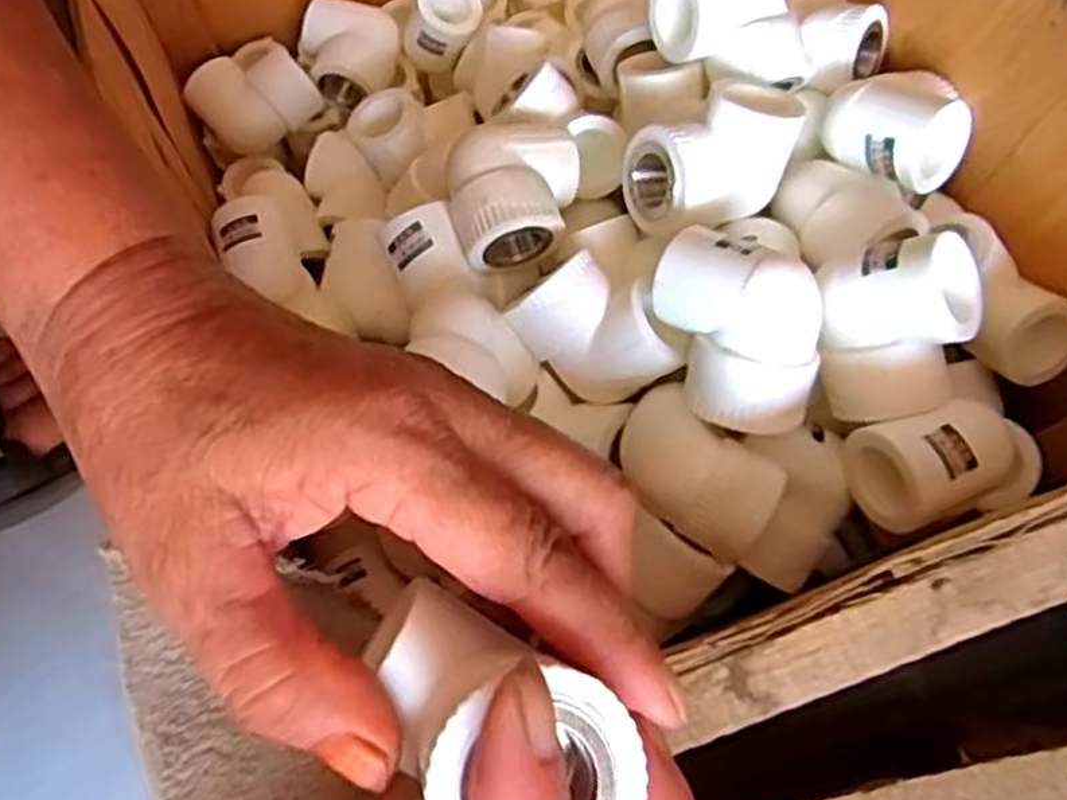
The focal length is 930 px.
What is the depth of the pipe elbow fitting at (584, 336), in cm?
33.9
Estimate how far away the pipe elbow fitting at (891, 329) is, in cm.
31.6
